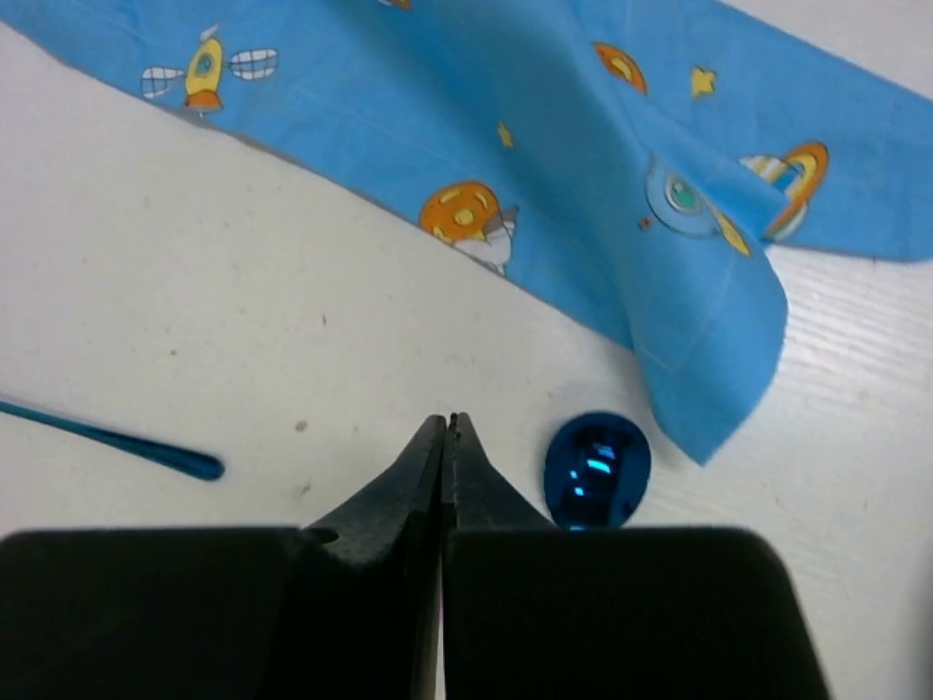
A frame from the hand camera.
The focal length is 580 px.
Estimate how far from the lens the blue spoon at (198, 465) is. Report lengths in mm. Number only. 253
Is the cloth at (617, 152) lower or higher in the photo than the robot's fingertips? higher
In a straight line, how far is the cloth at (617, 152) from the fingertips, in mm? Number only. 103
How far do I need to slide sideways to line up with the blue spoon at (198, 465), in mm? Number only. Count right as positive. -114
